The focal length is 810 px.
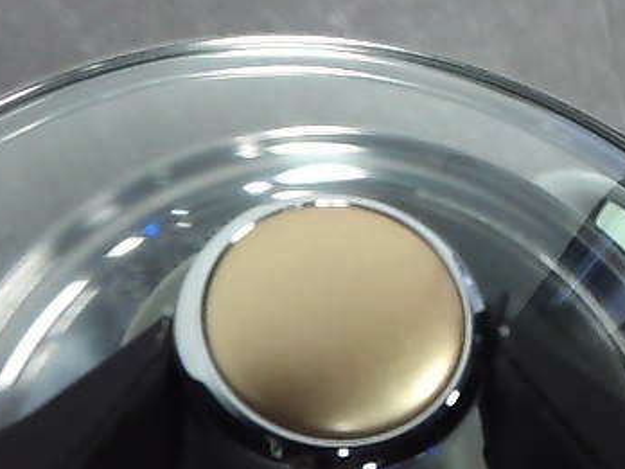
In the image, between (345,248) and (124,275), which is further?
(124,275)

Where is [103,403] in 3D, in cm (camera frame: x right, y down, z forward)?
(-2.5, 2.0, 9.9)

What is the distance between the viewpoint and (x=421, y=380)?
10.5 cm

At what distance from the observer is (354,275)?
0.368ft

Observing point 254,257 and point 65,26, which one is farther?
point 65,26

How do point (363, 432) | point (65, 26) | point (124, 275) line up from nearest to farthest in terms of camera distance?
point (363, 432), point (124, 275), point (65, 26)

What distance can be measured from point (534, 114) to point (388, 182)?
3.7 cm

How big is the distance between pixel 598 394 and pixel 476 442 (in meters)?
0.025

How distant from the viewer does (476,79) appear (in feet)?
0.625

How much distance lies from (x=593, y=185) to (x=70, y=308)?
11.5cm

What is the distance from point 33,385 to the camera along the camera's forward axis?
165 mm

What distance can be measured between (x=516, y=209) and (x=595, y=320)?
0.094 feet

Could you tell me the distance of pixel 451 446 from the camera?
4.61 inches

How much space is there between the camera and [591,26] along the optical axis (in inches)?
20.02

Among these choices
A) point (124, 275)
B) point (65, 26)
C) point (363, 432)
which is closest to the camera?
point (363, 432)

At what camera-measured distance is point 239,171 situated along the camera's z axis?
185 millimetres

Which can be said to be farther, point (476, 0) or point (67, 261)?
point (476, 0)

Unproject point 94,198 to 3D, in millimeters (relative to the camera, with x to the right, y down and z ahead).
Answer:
(-48, -8, 181)

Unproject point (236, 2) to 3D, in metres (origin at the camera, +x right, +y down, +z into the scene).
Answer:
(-0.049, -0.148, 0.512)

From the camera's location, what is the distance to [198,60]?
193 mm

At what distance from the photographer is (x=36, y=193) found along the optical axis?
7.08 inches

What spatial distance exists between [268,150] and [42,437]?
106 millimetres

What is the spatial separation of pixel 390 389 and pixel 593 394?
0.024 m
